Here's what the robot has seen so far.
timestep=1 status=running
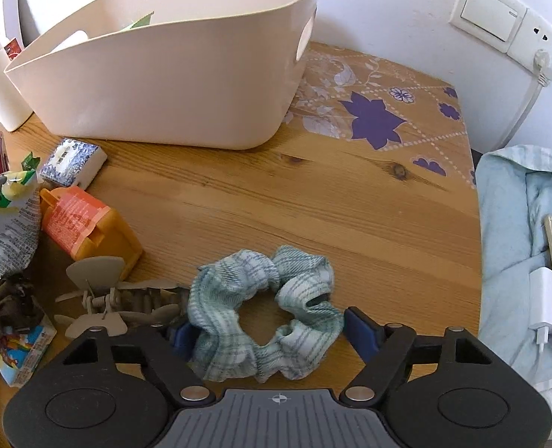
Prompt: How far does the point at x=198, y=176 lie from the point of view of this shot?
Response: About 8.4 inches

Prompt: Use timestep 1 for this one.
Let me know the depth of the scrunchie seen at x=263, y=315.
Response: About 6.3 inches

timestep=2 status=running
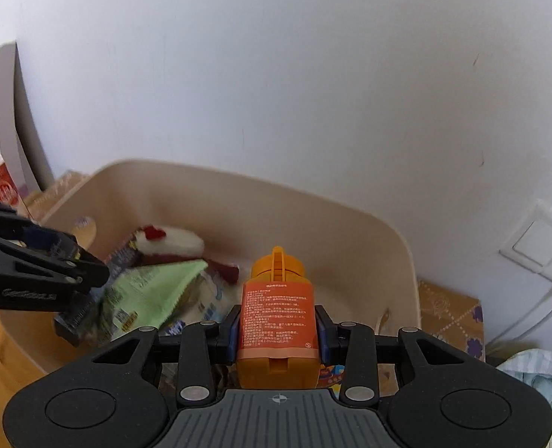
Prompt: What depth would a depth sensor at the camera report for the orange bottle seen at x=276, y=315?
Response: About 4.2 inches

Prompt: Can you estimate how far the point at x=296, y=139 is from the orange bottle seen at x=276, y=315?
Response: About 8.1 inches

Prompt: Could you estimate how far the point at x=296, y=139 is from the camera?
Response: About 10.7 inches

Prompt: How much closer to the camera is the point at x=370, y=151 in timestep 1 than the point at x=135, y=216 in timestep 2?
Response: 2.5 inches

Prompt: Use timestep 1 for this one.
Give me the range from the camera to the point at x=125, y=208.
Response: About 7.8 inches

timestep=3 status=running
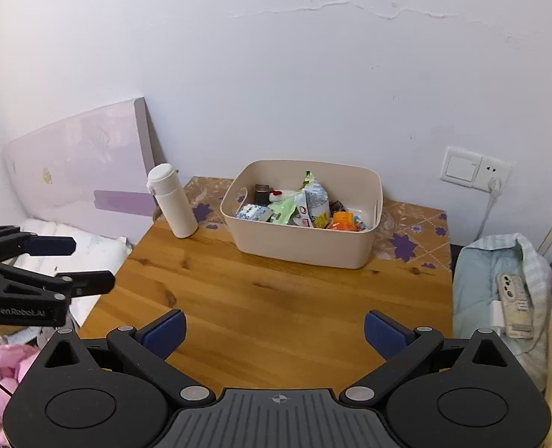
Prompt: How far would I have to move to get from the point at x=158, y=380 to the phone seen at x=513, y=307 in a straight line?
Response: About 25.0 inches

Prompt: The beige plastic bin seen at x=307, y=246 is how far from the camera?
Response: About 19.6 inches

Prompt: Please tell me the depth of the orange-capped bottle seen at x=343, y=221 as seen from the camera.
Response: About 20.1 inches

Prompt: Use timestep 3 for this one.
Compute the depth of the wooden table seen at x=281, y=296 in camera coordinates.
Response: About 19.9 inches

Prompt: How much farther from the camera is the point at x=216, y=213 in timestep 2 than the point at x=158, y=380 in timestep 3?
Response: 8.4 inches

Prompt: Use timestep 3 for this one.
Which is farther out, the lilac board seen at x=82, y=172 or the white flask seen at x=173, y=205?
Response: The lilac board

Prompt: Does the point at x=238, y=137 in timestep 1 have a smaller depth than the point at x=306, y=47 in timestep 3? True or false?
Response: True

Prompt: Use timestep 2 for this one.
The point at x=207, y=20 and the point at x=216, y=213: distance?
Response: About 7.7 inches

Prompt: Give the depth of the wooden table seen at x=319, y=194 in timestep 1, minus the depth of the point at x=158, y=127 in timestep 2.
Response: -4.2 inches

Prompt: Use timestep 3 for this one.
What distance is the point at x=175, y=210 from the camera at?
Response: About 23.6 inches

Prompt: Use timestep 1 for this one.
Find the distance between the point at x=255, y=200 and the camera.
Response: About 8.1 inches

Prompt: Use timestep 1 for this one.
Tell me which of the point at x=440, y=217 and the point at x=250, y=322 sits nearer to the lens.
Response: The point at x=250, y=322

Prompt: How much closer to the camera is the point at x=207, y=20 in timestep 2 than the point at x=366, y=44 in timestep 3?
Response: 9.2 inches

